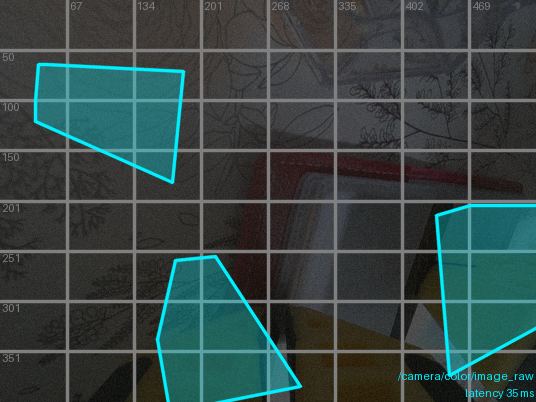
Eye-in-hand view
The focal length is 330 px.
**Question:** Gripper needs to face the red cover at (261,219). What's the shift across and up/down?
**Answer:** 0.4 centimeters left; 3.2 centimeters up

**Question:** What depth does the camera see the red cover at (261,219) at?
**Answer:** 8.1 centimeters

